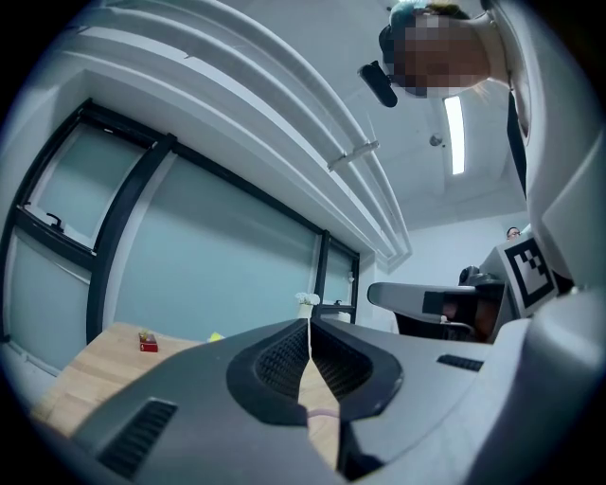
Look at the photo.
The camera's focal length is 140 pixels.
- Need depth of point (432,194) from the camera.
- 2449 mm.
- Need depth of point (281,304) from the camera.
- 1163 mm.
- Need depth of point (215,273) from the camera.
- 830 mm.
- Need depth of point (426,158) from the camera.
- 1784 mm.
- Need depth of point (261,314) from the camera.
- 1020 mm.
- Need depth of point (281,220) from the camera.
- 1306 mm.
